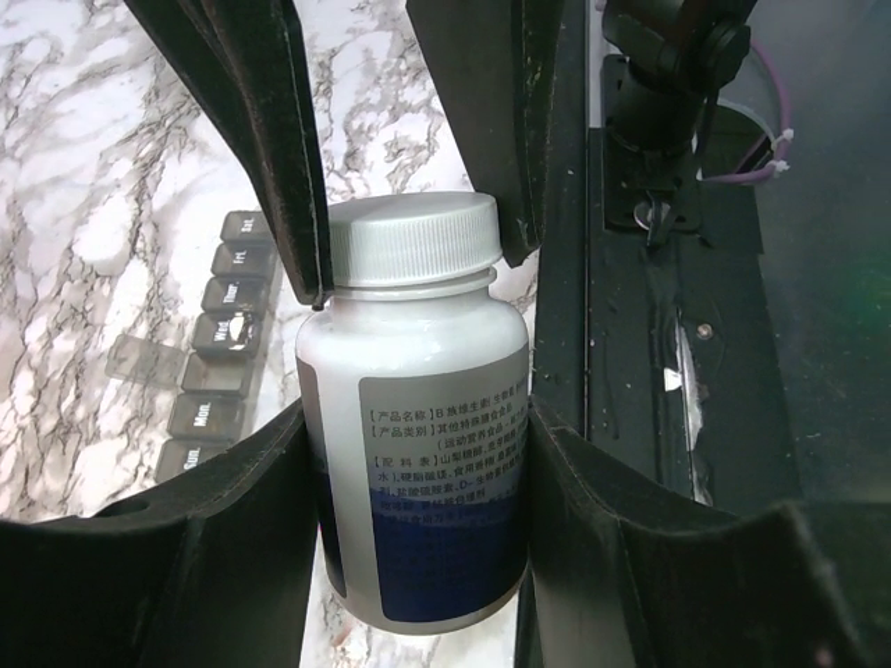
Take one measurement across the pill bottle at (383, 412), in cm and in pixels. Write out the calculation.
Real span ≈ 4.5 cm
Endpoints: (305, 412), (526, 412)
Span in the image = 526 - 305 = 221 px
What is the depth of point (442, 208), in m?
0.100
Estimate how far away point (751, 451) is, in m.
0.325
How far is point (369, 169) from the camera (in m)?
0.442
